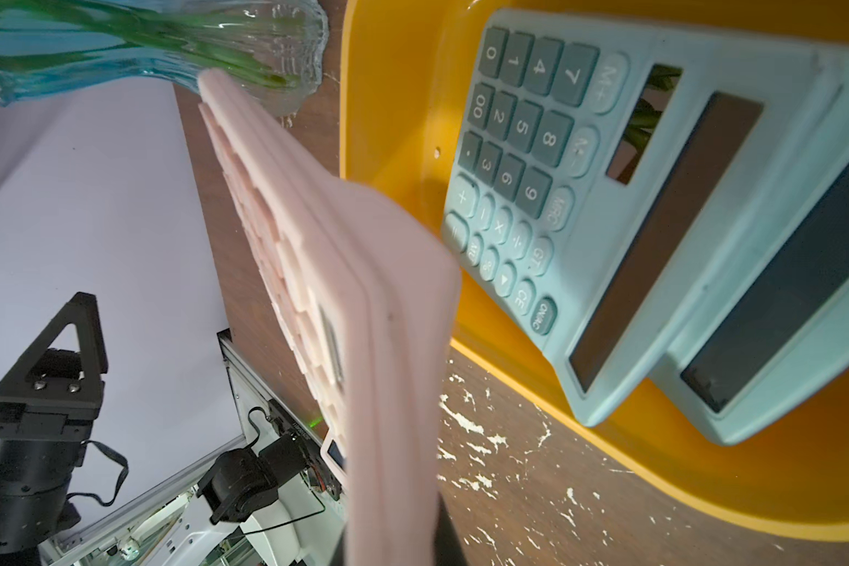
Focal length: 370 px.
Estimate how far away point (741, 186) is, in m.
0.09
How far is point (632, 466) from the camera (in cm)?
14.5
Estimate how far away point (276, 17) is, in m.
0.24
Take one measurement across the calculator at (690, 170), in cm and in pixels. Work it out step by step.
Actual span ≈ 12.3 cm
Edges: (661, 389), (709, 29)
Apparent span = √((709 - 661)² + (389 - 29)²) = 363 px
